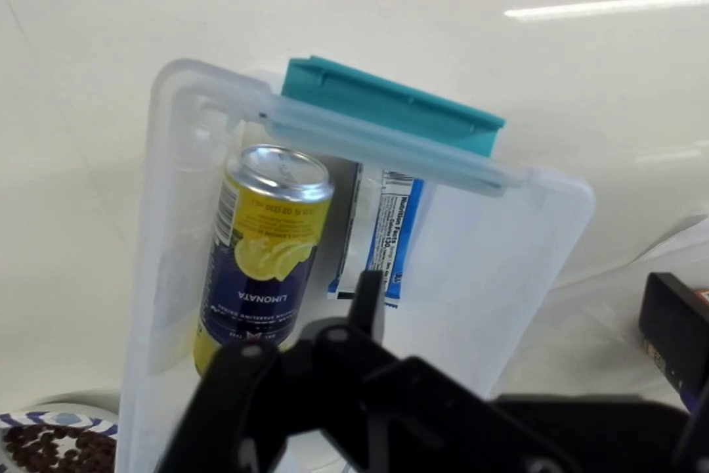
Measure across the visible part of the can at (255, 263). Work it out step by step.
Actual span ~ 5.4 cm
Edges: (211, 252), (308, 277)
Span in pixels = sqrt((308 - 211)**2 + (277 - 252)**2) = 100 px
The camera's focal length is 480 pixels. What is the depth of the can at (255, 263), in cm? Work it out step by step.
Distance = focal length * actual span / span in pixels = 480 * 5.4 / 100 = 25.9 cm
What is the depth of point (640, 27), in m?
0.29
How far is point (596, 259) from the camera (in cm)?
37.3
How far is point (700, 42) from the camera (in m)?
0.30
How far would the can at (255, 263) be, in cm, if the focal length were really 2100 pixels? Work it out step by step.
Distance = focal length * actual span / span in pixels = 2100 * 5.4 / 100 = 113.4 cm
